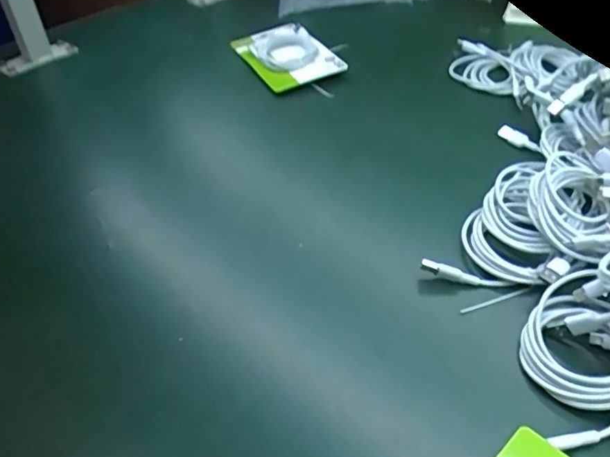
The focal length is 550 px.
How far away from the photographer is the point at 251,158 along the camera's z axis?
2.009 ft

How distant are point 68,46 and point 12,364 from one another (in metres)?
0.392

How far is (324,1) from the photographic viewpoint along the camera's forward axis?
0.801 meters

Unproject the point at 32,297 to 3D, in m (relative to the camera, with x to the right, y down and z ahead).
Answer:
(-0.255, 0.064, 0.533)

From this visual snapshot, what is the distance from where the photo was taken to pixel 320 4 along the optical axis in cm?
79.6

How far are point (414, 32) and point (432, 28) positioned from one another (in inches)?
1.10

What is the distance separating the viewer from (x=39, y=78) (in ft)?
1.945

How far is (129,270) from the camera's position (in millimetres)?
501

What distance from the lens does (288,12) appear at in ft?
2.557

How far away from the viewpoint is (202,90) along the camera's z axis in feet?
2.212

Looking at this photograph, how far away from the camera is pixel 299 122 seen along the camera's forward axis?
2.078 ft

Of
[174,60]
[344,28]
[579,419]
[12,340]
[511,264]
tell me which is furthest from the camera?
[174,60]

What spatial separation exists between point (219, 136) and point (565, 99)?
365 millimetres

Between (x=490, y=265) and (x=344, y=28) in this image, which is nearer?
(x=490, y=265)

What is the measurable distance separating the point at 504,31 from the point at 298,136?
0.360 meters

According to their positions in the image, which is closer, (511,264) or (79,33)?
(511,264)

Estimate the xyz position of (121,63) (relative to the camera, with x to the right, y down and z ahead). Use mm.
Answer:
(-258, -234, 781)

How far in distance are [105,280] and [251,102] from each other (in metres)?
0.255

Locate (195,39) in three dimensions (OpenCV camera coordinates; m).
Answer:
(-0.172, -0.297, 0.861)

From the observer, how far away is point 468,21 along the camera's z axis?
762mm

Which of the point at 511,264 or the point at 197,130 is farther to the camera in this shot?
the point at 197,130

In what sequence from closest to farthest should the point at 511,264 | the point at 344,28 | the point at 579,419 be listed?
the point at 579,419 → the point at 511,264 → the point at 344,28

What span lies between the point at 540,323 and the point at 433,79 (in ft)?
1.178
